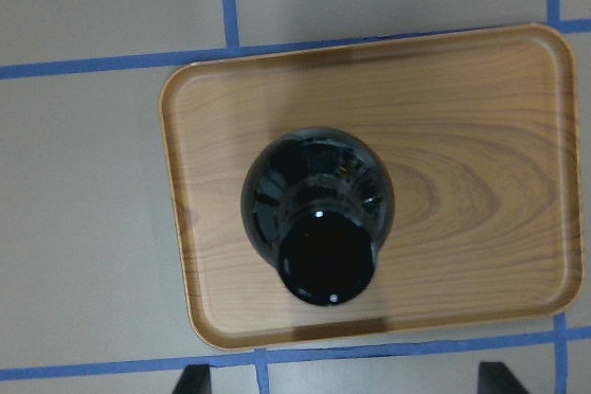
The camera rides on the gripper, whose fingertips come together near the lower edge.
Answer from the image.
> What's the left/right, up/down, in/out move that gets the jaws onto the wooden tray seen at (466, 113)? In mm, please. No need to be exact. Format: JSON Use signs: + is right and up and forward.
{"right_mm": 112, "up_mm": 102, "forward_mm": 226}
